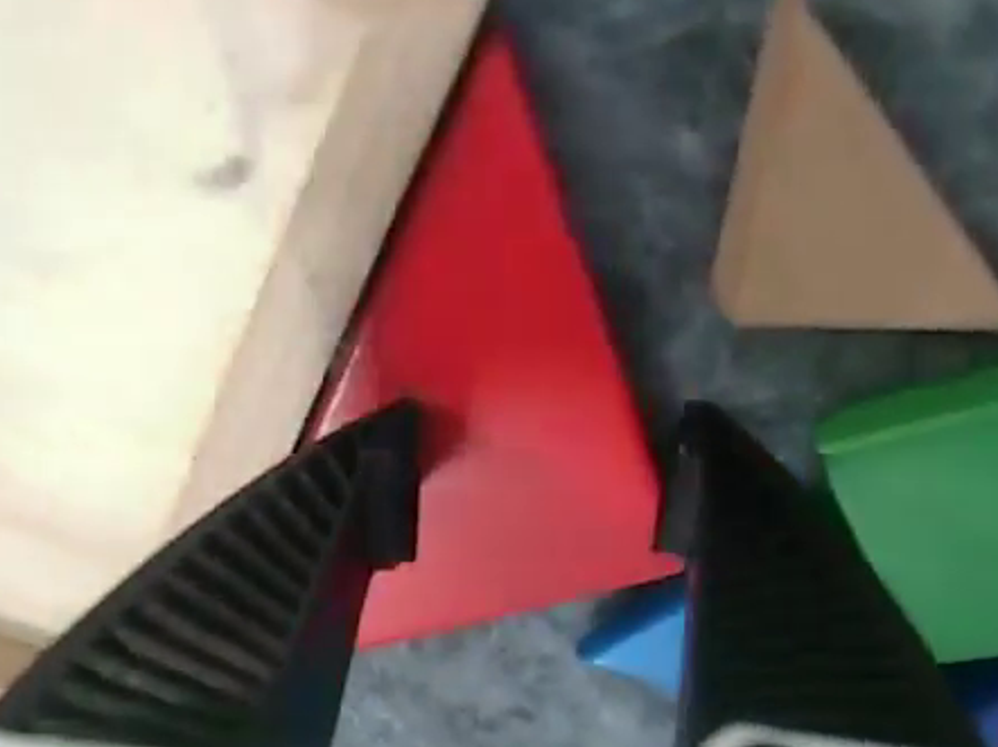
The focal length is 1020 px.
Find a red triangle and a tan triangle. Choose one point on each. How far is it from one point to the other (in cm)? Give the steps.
Red triangle: at (502, 364), depth ≈ 11.6 cm
Tan triangle: at (854, 217), depth ≈ 10.6 cm
Gap across the image ≈ 4.0 cm
Depth gap = 11.6 − 10.6 = 1.0 cm
Distance = √(gap across the image² + depth gap²) = √(4.0² + 1.0²) = 4.1 cm
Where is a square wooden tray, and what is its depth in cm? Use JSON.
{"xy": [387, 136], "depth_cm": 10.4}
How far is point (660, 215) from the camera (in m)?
0.11
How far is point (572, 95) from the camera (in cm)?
10.2
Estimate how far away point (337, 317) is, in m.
0.12
